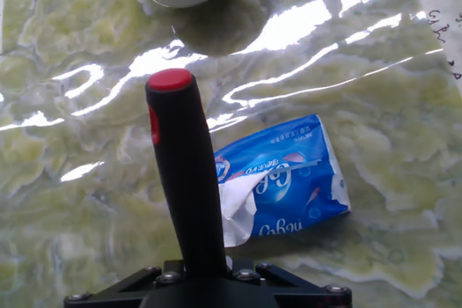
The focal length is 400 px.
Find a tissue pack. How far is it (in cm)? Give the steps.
Location: (291, 194)
Edges: (258, 132), (291, 232)
Size in pixels = √((291 - 258)² + (232 - 132)²) = 105 px
Physical size ≈ 10.6 cm
Distance = focal length · physical size / size in pixels = 400 · 10.6 / 105 = 40.4 cm
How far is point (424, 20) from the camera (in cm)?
41.2
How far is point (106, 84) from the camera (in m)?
0.562
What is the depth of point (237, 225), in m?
0.379
